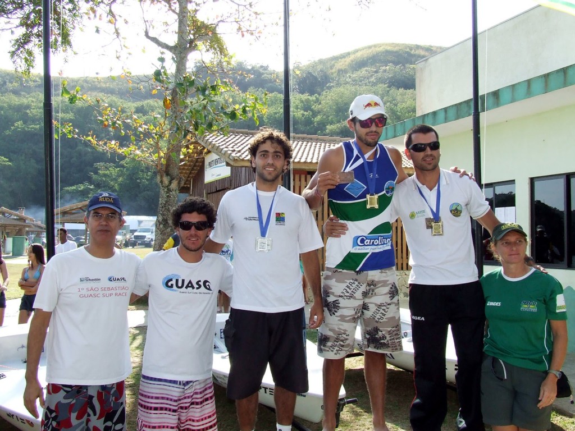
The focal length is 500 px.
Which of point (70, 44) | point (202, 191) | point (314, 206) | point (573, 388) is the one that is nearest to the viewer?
point (314, 206)

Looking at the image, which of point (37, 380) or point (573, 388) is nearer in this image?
point (37, 380)

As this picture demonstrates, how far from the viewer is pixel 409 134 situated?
3.77 meters

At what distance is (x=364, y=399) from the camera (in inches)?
221

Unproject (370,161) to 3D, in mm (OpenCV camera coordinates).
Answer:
(626, -406, 3766)

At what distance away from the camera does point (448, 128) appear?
29.9 feet

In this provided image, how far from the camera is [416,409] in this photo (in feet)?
11.7

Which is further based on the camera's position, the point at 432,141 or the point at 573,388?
the point at 573,388

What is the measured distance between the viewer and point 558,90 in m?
6.58

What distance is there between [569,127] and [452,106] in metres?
1.76

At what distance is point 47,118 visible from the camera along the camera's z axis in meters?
4.59

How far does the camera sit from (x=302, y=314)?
3.42m

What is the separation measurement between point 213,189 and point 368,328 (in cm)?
1349

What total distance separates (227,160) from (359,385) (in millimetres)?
7679

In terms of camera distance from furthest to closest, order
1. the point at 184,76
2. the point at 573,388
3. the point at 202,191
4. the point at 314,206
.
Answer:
1. the point at 202,191
2. the point at 184,76
3. the point at 573,388
4. the point at 314,206

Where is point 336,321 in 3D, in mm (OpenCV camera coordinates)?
(354, 775, 3625)

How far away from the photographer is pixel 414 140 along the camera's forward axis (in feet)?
12.2

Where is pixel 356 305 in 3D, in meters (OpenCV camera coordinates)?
(0.50, 0.65, 3.62)

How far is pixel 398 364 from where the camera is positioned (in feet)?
19.2

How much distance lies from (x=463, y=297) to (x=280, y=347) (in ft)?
4.40

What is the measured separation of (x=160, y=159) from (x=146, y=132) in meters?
0.81

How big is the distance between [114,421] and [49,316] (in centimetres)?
77

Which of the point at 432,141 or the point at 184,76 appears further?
the point at 184,76
